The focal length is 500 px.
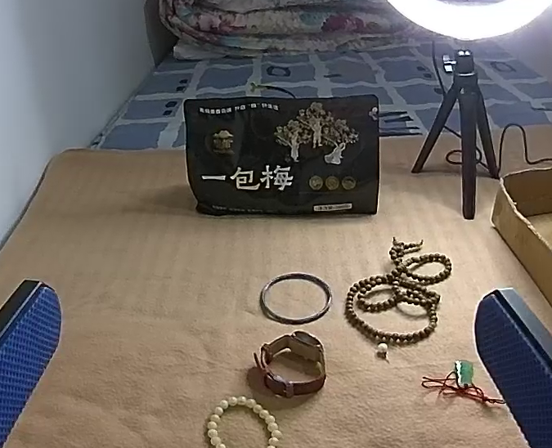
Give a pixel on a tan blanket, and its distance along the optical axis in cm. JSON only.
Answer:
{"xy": [131, 284], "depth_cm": 53.2}

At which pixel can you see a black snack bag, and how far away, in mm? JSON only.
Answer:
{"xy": [282, 158], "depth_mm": 610}

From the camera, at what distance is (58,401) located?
39.9 cm

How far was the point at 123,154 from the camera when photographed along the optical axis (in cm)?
78.6

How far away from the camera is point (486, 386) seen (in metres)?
0.391

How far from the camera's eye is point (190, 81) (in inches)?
46.13

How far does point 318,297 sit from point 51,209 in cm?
39.4

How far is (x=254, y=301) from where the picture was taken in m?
0.508

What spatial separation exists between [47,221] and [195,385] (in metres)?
0.348

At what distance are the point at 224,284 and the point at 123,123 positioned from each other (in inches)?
22.87

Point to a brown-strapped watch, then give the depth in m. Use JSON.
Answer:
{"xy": [294, 364], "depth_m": 0.437}

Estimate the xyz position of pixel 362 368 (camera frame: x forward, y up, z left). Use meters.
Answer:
(0.425, -0.127, -0.075)

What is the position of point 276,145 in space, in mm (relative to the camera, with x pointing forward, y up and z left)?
(605, 95, -1)

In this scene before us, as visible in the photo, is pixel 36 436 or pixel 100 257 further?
pixel 100 257

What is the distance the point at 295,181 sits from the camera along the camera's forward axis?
617 millimetres

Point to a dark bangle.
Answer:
(296, 298)

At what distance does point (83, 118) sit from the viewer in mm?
878

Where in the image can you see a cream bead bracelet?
[243, 432]

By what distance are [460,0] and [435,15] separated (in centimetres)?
3.8

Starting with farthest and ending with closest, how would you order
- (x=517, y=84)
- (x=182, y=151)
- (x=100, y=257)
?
(x=517, y=84), (x=182, y=151), (x=100, y=257)

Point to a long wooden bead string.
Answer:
(397,298)

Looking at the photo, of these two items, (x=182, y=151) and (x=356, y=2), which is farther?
(x=356, y=2)

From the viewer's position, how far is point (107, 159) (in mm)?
771
